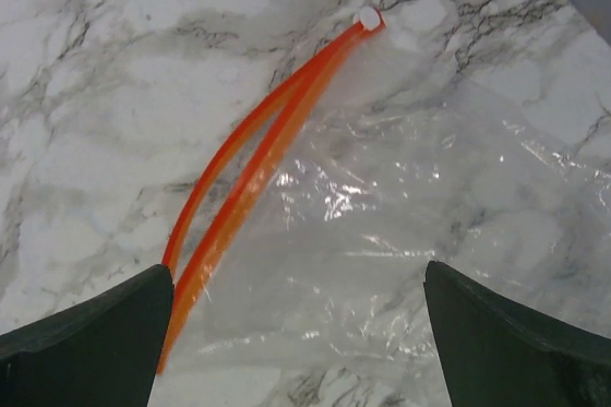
> Left/right offset of the zip-top bag seen at column 432, row 216 with respect to the end effector? (in inches)
Right: 3.4 in.
